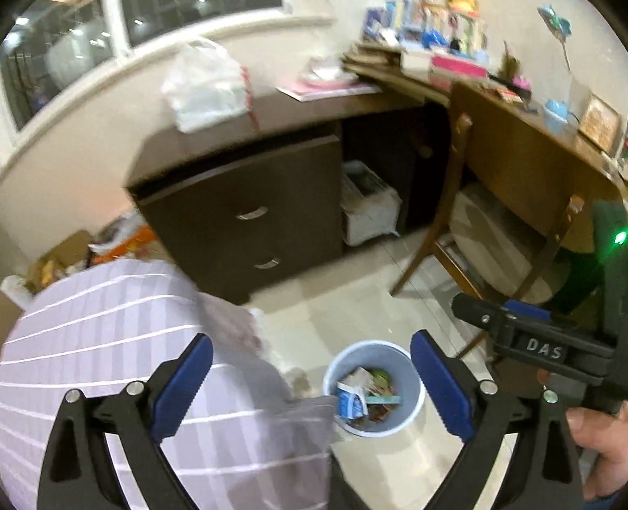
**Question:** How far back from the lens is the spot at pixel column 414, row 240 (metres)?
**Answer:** Roughly 1.150 metres from the viewpoint.

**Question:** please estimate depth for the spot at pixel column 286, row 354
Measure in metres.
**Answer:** That's 0.857 metres.

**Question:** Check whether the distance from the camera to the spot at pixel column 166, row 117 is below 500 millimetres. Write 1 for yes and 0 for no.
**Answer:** 0

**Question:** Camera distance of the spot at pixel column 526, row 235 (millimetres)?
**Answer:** The spot at pixel column 526, row 235 sits about 575 millimetres away.

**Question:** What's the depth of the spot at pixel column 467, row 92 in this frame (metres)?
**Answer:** Looks like 0.346 metres.

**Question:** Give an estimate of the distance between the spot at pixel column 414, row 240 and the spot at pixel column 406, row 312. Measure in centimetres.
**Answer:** 39.2 centimetres

